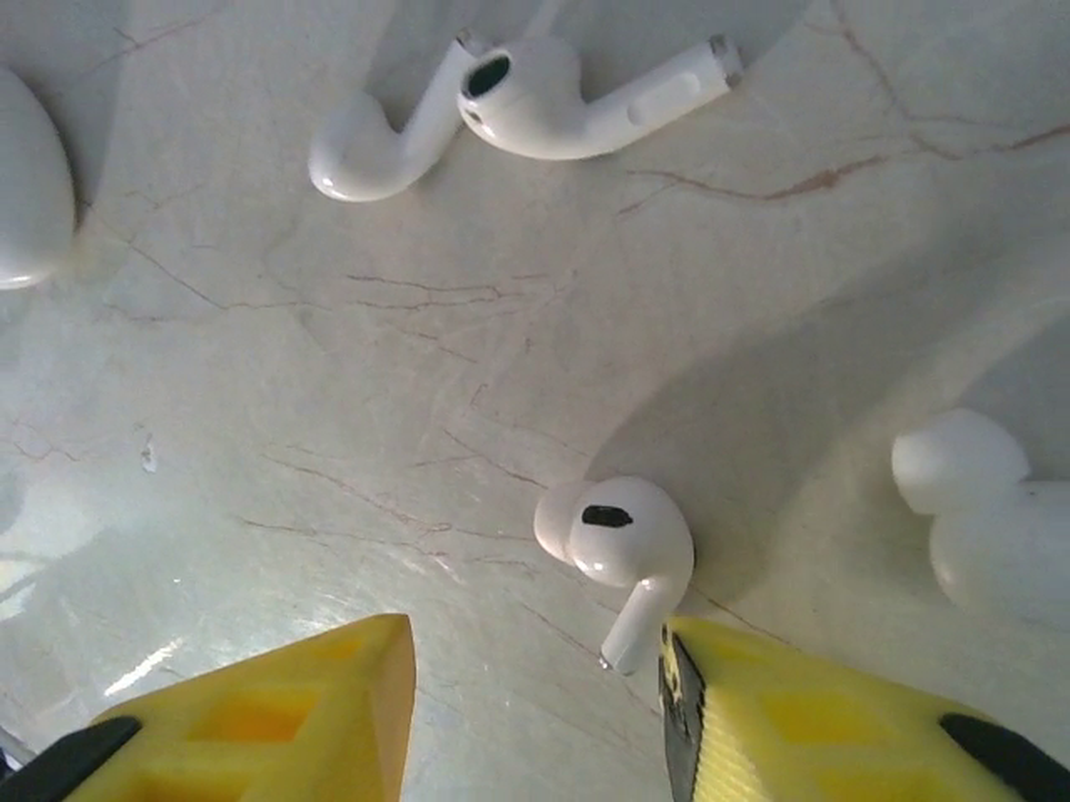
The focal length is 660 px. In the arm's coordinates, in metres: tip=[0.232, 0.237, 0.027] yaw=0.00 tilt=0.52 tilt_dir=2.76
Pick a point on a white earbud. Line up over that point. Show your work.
White earbud: pixel (522, 101)
Going straight down, the gripper lands at: (589, 589)
Gap right in the image ≈ -0.003 m
Gap up in the image ≈ 0.072 m
Image right, in the arm's axes = (cos(yaw), sin(yaw)) = (cos(0.00), sin(0.00)) = (1.000, 0.000)
Image up, in the arm's axes = (-sin(yaw), cos(yaw)) = (0.000, 1.000)
Move = gap right × image right + gap up × image up = -0.003 × (1.000, 0.000) + 0.072 × (0.000, 1.000) = (-0.003, 0.072) m
New position = tip + move = (0.232, 0.237) + (-0.003, 0.072) = (0.229, 0.309) m
Length of the move = √((-0.003)² + 0.072²) = 0.072 m
Lined up to begin with (within 0.02 m)? 0.072 ≥ 0.02, so no
